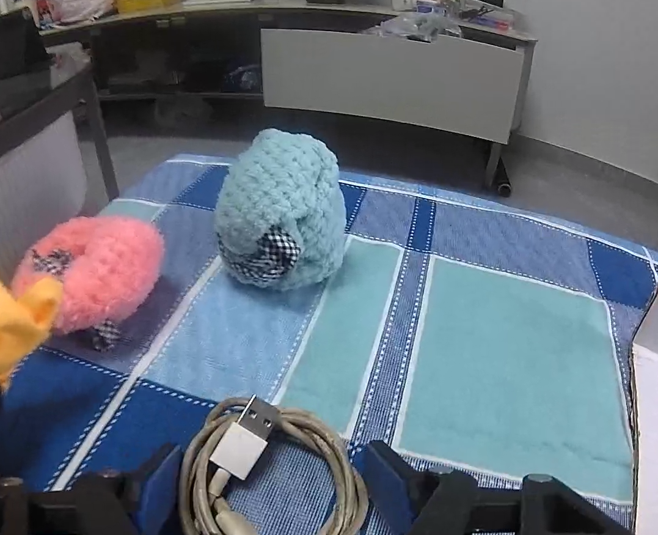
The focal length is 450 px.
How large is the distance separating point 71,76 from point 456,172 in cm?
107.2

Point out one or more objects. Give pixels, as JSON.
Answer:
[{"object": "coiled grey USB cable", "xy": [268, 494]}]

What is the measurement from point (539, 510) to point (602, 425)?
0.138 metres

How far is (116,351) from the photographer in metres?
0.197

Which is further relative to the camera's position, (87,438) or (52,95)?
(52,95)

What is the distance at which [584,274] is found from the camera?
0.883 feet

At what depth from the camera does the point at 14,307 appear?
127 mm

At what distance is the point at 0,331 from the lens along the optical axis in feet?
0.403

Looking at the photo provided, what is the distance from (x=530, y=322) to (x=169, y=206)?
0.242 meters

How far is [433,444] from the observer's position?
0.550 feet

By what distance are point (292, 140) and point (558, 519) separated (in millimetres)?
182

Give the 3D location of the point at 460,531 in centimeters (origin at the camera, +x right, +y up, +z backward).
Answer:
(2.4, -4.4, -6.8)

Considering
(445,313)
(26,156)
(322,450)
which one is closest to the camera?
(322,450)

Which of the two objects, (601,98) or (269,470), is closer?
(269,470)

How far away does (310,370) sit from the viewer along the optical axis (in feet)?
0.640

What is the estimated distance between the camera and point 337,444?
0.495ft

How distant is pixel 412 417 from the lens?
0.178m

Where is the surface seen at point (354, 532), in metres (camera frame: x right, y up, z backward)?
(0.010, -0.079, -0.122)
